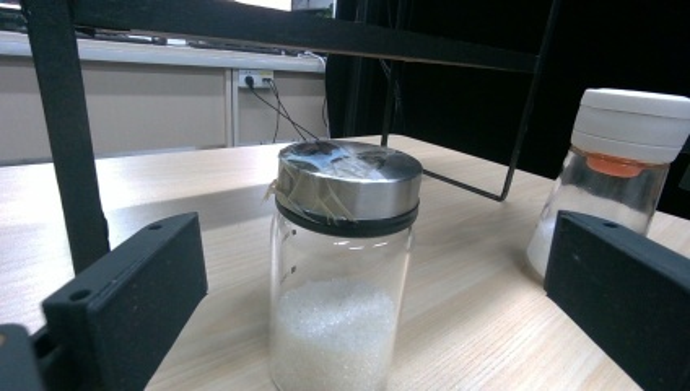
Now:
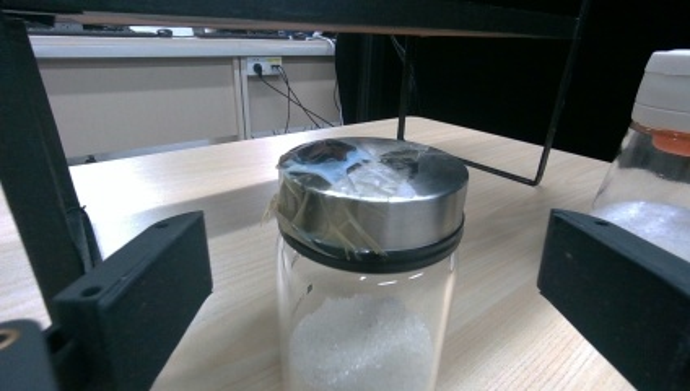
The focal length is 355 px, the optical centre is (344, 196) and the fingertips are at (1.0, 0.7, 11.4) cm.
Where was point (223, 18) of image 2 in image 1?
[236, 40]
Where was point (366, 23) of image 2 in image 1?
[356, 49]
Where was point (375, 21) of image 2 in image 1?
[363, 48]
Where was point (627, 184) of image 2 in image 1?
[567, 199]
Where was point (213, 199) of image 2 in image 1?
[204, 198]
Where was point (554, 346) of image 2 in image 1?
[500, 329]
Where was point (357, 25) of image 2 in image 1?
[347, 50]
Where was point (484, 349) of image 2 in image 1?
[441, 329]
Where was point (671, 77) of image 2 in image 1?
[597, 110]
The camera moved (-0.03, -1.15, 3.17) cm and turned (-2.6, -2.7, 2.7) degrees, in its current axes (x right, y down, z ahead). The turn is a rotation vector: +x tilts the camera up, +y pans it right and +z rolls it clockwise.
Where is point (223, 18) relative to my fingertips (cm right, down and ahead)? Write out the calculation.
Same point in image 1: (236, 40)
Lens distortion: small
Without the rotation = (236, 40) rotated by (2.6, 2.7, -2.7) degrees = (244, 28)
Parallax in x = 244 - 223 = 21 px
Pixels from centre = 244 - 344 = -100 px
Depth = (focal length · move right - pixels from centre · move ahead) / parallax = (355 · (-0.03) - (-100) · 3.17) / 21 = (-10.65 - (-317)) / 21 = 306.35 / 21 = 14.6 cm
Right of the camera = (x - centre x) · depth / focal length = (223 - 344) · 14.6 / 355 = -5.0 cm
Down from the camera = (y - centre y) · depth / focal length = (18 - 196) · 14.6 / 355 = -7.3 cm
From the fingertips = (right, down, depth) - fingertips = (-5.0, -7.3, 14.6) - (1.0, 0.7, 11.4) = (-6.0, -8.0, 3.2) cm
Between the fingers? no
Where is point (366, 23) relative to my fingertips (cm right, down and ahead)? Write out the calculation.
Same point in image 1: (356, 49)
Lens distortion: small
Without the rotation = (356, 49) rotated by (2.6, 2.7, -2.7) degrees = (366, 29)
Parallax in y = 29 - 23 = 6 px, too small to triangulate
Estimated depth ≈ 18.2 cm
Right of the camera = (x - centre x) · depth / focal length = (366 - 344) · 18.2 / 355 = 1.1 cm
Down from the camera = (y - centre y) · depth / focal length = (23 - 196) · 18.2 / 355 = -8.9 cm
From the fingertips = (right, down, depth) - fingertips = (1.1, -8.9, 18.2) - (1.0, 0.7, 11.4) = (0.1, -9.6, 6.8) cm
Between the fingers? no
